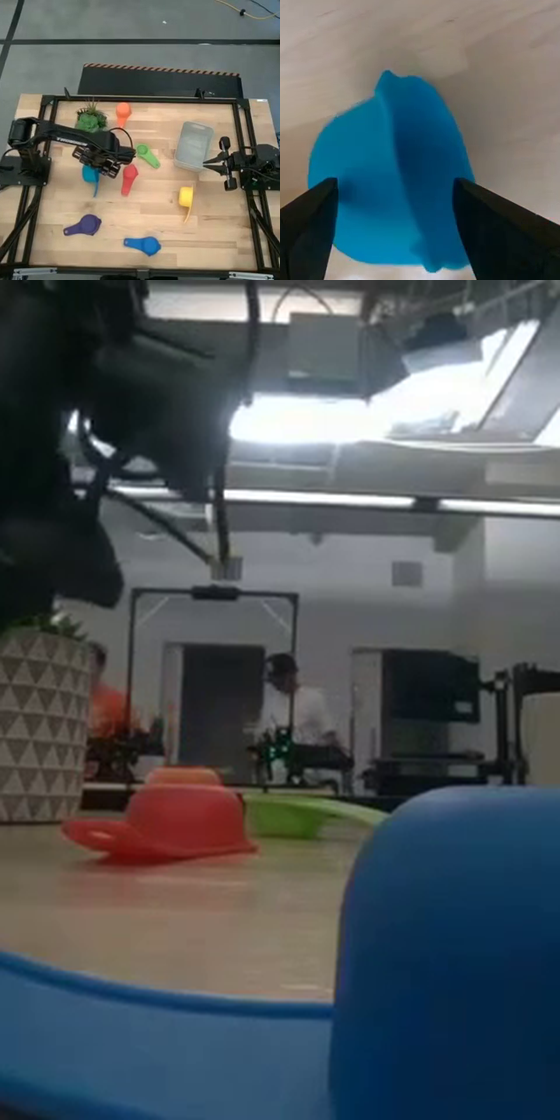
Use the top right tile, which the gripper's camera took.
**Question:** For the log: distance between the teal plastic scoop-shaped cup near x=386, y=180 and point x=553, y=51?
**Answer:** 10.0 centimeters

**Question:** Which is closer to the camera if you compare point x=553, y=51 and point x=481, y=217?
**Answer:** point x=481, y=217

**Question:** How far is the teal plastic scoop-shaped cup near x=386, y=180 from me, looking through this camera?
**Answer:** 10.9 centimeters

